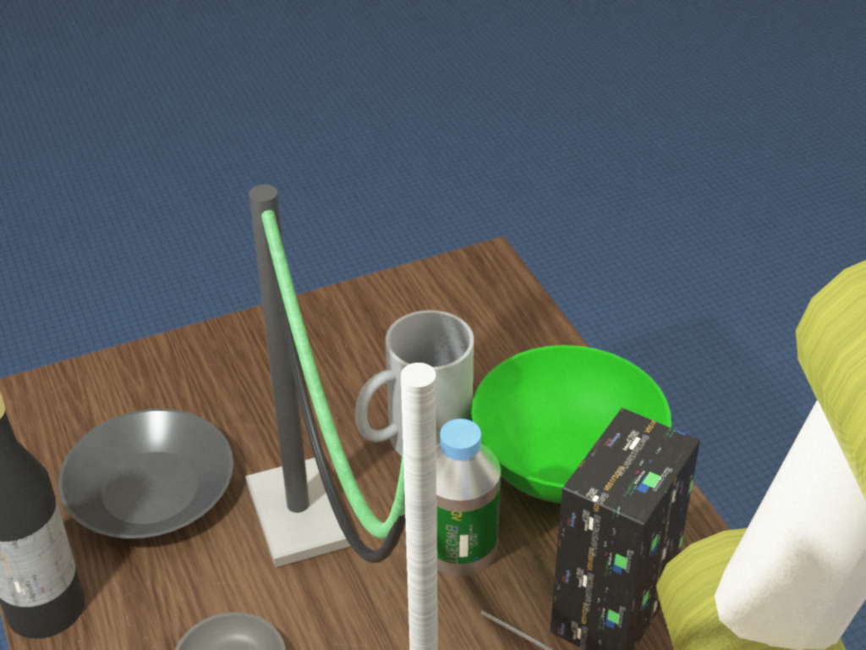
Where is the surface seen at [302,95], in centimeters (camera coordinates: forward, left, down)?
(276.1, 26.4, -46.5)

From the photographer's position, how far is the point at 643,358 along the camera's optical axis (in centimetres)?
217.8

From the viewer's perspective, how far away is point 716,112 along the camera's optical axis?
2.704m

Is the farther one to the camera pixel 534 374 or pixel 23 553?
pixel 534 374

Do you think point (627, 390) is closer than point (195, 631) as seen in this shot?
No

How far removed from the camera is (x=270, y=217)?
2.952 ft

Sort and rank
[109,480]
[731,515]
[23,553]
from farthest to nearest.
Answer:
[731,515], [109,480], [23,553]

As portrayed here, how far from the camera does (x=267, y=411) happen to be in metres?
1.210

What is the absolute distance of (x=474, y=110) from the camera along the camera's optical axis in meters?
2.715

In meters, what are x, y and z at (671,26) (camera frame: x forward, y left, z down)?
(2.954, -0.517, -0.646)

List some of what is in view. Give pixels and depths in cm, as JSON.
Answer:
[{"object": "plate", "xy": [145, 473], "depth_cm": 115.1}, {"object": "bowl", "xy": [557, 411], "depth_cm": 119.5}]

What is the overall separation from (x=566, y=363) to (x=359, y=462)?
0.654 ft

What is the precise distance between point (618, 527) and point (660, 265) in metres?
1.481

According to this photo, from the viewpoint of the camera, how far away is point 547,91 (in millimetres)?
2764

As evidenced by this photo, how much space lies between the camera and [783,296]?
90.06 inches

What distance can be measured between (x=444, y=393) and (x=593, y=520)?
222 millimetres

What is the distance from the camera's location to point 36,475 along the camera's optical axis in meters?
0.952

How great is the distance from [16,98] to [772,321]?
5.118 ft
